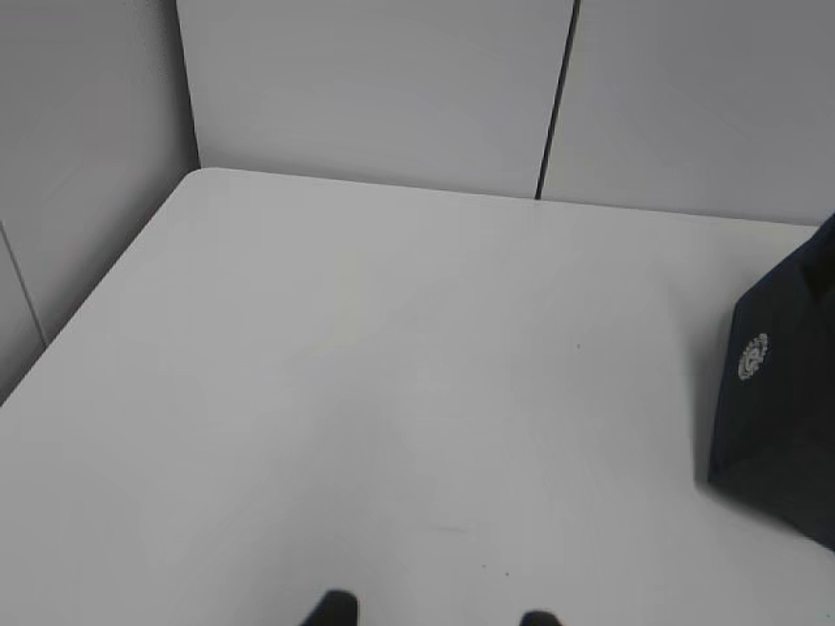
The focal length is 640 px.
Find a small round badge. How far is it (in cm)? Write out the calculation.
Position in the image: (752, 357)
Edges: (741, 380), (764, 334)
Apparent size = √((764 - 741)² + (380 - 334)²) = 51 px
Physical size ≈ 3.5 cm
Distance from the camera = focal length × physical size / apparent size = 640 × 3.5 / 51 = 43.9 cm
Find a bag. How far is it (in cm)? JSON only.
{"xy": [773, 450], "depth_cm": 37.2}
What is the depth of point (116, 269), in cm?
53.2
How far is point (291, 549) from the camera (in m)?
0.365
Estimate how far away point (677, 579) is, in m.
0.371
